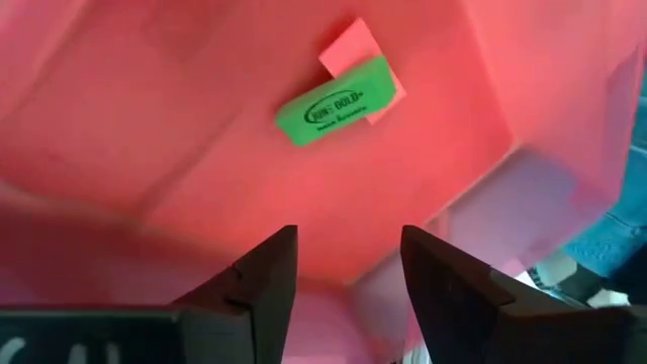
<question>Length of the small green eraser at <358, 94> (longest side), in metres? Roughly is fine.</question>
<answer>0.05 m</answer>
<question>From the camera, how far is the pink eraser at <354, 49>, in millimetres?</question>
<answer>124 mm</answer>
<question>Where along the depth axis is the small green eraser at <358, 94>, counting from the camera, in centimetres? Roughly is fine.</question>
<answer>13 cm</answer>
